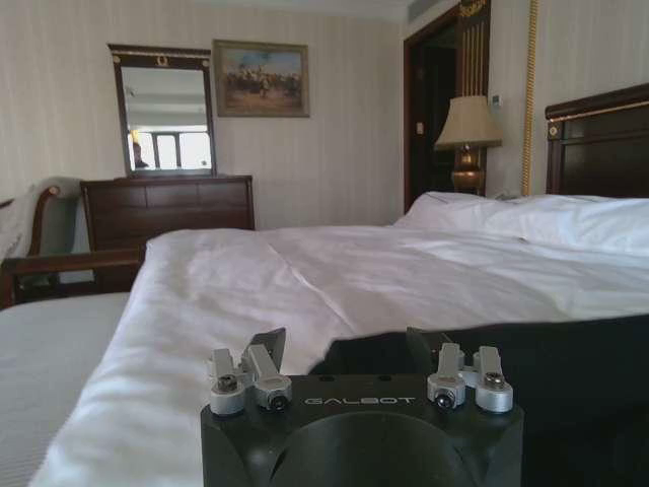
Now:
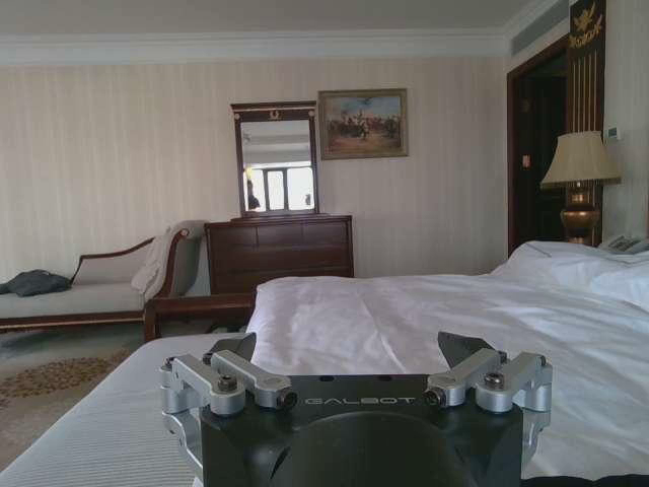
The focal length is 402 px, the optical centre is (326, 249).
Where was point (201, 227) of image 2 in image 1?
[76, 185]
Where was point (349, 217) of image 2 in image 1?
[249, 177]
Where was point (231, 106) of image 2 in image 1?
[109, 46]
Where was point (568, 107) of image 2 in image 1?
[458, 74]
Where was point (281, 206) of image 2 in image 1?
[173, 168]
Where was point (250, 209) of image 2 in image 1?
[138, 168]
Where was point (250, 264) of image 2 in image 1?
[139, 228]
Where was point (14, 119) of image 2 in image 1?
out of view
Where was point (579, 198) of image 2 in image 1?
[468, 159]
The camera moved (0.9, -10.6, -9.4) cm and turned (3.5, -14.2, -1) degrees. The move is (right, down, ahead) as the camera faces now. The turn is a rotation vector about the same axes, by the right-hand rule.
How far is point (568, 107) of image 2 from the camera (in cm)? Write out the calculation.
In image 1: (458, 74)
Lens distortion: small
With the camera's turn undone = (458, 74) rotated by (-3.5, 14.2, 1) degrees = (579, 87)
Shift in y = 87 - 107 = -20 px
Pixels from centre = 87 - 249 = -162 px
Depth = (focal length * move down - pixels from centre * move ahead) / shift = (402 * (-10.6) - (-162) * (-9.4)) / (-20) = (-4261.2 - 1522.8) / (-20) = -5784 / (-20) = 289.2 cm
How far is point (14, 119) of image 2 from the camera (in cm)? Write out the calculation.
In image 1: out of view, so can't triangulate
Depth ~ 336.6 cm
